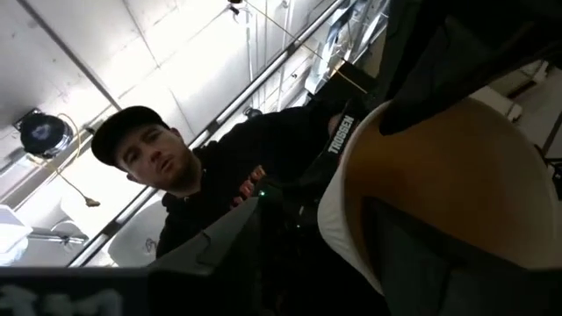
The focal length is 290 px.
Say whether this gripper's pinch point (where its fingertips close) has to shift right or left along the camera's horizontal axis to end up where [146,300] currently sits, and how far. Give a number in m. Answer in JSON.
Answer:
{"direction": "left", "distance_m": 0.028}

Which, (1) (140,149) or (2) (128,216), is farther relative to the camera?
(2) (128,216)

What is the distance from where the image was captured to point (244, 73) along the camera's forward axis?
4.075m

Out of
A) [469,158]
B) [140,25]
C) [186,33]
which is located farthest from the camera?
[186,33]

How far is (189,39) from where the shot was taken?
9.493 feet

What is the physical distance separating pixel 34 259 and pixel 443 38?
13.046ft

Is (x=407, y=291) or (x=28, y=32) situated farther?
(x=28, y=32)

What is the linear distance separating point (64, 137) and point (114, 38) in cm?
86.8

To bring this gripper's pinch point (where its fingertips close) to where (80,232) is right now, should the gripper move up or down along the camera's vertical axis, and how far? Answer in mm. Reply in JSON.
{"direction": "down", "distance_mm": 809}

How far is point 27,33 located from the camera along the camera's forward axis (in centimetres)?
169.4

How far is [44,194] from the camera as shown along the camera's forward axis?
8.374ft

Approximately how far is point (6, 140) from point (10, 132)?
0.067 m

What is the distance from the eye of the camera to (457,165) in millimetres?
137

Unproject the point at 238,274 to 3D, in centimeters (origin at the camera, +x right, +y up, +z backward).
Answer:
(-1.1, -3.0, -7.5)

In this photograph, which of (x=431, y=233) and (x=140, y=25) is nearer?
(x=431, y=233)

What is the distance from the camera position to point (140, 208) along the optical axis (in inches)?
100.74

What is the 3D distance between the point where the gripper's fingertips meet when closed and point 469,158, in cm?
8.4

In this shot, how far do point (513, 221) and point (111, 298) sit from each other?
0.146 m

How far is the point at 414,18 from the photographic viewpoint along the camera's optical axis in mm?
88

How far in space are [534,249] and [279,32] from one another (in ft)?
14.413

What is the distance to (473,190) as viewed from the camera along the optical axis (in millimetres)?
133

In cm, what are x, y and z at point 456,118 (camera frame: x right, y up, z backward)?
(7.9, 1.9, -12.9)

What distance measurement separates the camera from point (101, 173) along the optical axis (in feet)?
8.353

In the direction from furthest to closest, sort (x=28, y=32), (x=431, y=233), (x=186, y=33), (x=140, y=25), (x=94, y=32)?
(x=186, y=33) → (x=140, y=25) → (x=94, y=32) → (x=28, y=32) → (x=431, y=233)

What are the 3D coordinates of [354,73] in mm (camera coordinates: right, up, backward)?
(639, 760, -2504)

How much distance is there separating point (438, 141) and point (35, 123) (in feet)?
8.390

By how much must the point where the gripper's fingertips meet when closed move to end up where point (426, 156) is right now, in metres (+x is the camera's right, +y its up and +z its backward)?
(0.062, 0.020, -0.033)
